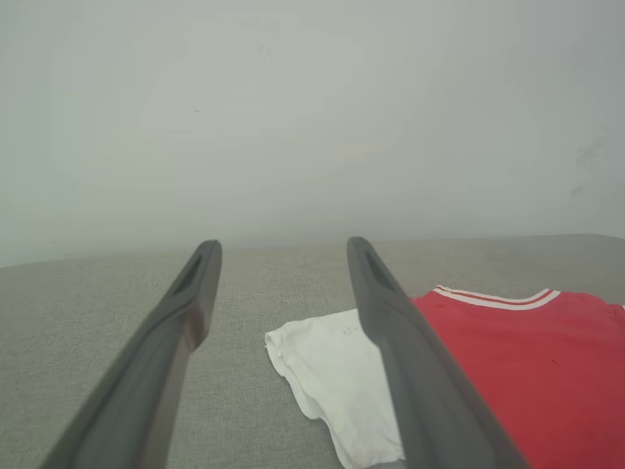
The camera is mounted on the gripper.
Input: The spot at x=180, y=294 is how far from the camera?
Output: The depth is 80 millimeters.
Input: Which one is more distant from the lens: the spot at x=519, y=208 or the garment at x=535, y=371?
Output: My answer is the spot at x=519, y=208.
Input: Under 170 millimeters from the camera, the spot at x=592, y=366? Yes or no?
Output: No
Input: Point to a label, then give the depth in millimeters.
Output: I can't find the label in this picture.
